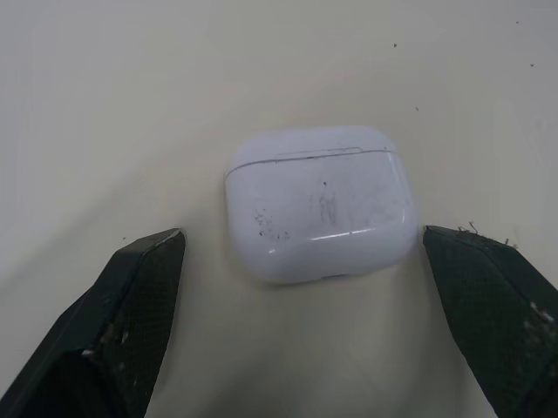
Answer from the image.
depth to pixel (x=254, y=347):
91 millimetres
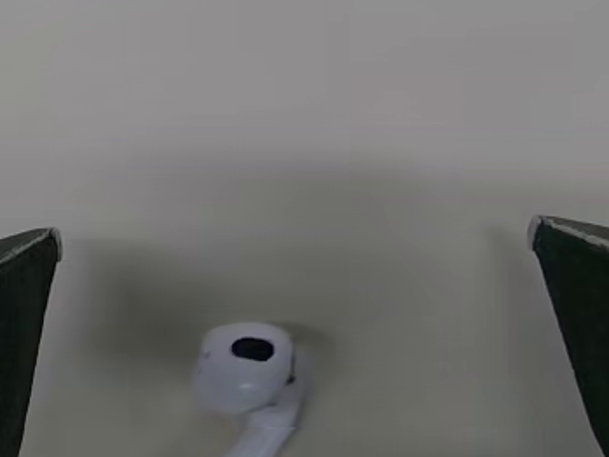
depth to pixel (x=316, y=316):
115 millimetres
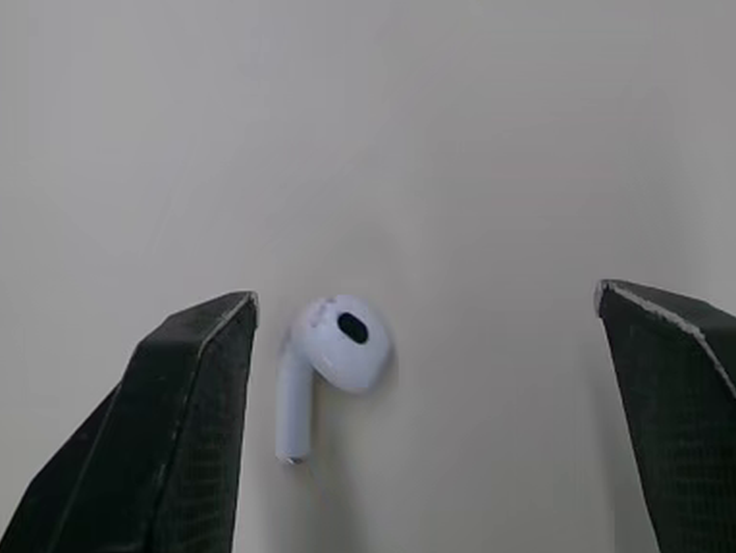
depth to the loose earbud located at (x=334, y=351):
125 millimetres
